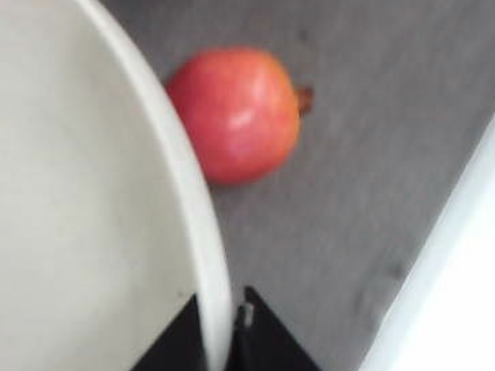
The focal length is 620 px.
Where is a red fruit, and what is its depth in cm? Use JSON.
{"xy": [239, 105], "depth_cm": 32.4}
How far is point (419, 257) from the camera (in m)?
0.370
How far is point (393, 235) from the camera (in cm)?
37.4
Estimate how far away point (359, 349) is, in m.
0.360
